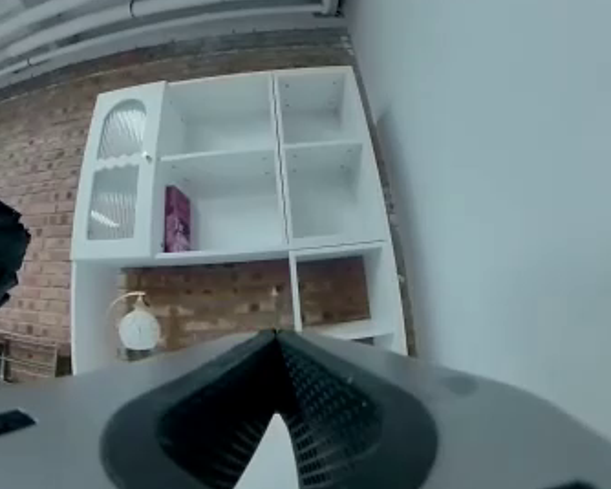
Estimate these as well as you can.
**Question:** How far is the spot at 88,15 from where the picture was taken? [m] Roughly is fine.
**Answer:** Around 0.90 m.

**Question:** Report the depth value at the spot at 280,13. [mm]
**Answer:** I'd say 1272 mm.

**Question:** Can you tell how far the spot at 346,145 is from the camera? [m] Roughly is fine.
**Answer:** About 0.86 m from the camera.

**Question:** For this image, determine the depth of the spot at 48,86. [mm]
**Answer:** Close to 1143 mm.

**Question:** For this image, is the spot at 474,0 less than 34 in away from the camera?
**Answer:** Yes

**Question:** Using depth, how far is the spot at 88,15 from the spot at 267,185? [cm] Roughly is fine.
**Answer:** Roughly 140 cm.

